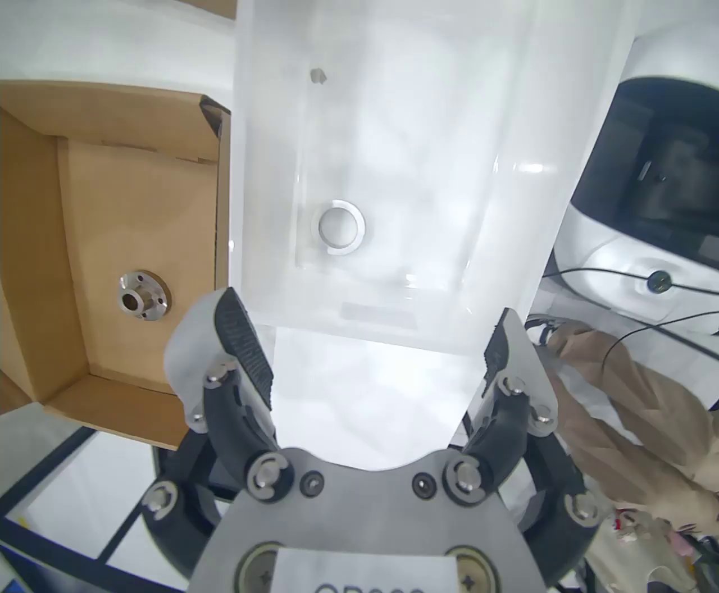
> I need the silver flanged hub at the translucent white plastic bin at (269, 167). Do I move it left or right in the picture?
Right
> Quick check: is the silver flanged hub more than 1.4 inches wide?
Yes
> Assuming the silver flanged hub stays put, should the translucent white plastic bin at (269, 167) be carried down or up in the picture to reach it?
Down
